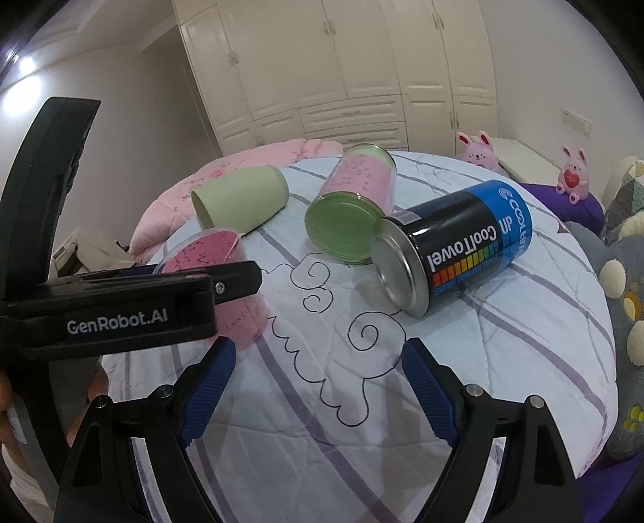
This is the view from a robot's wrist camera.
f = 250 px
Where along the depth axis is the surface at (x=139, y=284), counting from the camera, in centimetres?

6.4 cm

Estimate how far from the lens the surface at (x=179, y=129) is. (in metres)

2.428 m

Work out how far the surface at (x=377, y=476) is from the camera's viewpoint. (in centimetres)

8.6 cm

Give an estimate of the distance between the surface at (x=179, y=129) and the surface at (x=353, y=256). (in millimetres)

3433 mm

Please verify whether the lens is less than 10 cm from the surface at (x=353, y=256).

no

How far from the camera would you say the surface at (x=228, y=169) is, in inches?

45.7 in

